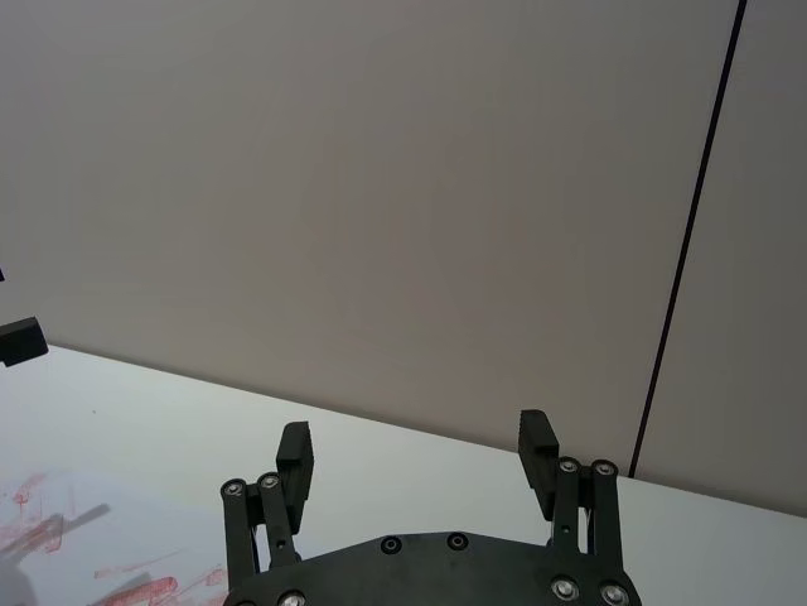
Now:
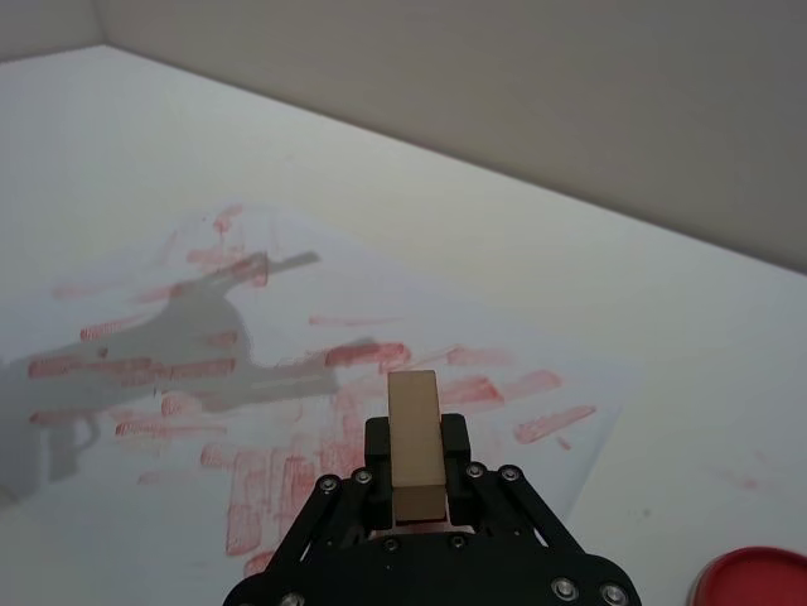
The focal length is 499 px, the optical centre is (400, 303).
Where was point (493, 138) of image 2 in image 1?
[263, 377]
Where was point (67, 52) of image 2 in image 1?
out of view
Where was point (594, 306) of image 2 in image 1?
[327, 508]
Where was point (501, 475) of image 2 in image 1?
on the gripper
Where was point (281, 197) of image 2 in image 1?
[83, 456]
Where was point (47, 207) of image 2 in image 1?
out of view
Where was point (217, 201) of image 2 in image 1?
[20, 471]
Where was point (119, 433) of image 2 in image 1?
out of view
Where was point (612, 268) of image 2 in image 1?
[345, 472]
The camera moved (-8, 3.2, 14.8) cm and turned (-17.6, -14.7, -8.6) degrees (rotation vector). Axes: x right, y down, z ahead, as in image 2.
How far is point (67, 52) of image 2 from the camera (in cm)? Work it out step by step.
Same point in image 1: out of view, so can't triangulate
Estimated depth ≈ 62.3 cm
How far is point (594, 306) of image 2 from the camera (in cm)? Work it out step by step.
Same point in image 1: (327, 508)
Lens distortion: small
Corrected for the turn = (327, 508) rotated by (17.6, 14.7, 8.6) degrees = (440, 340)
Disparity in x = 440 − 594 = -154 px
Pixels from centre = 440 − 400 = 40 px
Depth = (focal length × move right − pixels from centre × move ahead) / disparity = (499 × (-8) − 40 × 14.8) / (-154) = (-3992 − 592) / (-154) = -4584 / (-154) = 29.8 cm
